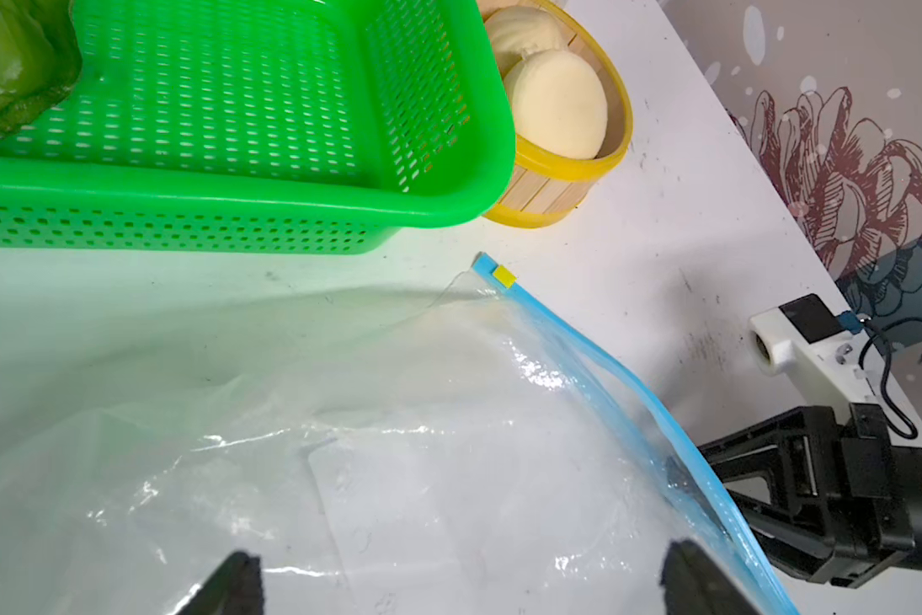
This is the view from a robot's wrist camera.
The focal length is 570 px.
For alignment with the green basket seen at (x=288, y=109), the direction of travel is left.
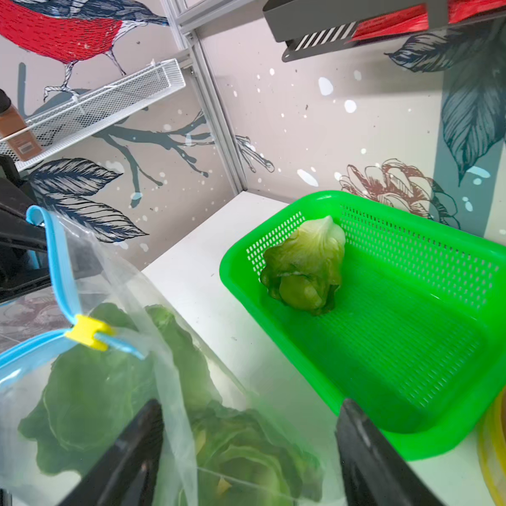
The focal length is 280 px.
For alignment with the green basket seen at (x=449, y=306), the direction of travel is right.
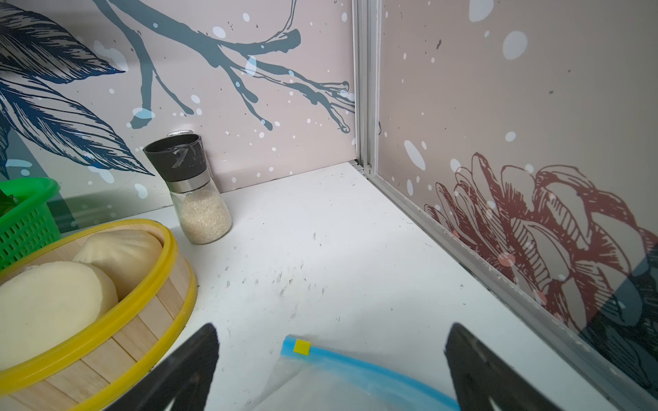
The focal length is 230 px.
For alignment with the yellow bowl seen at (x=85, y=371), the direction of travel is left.
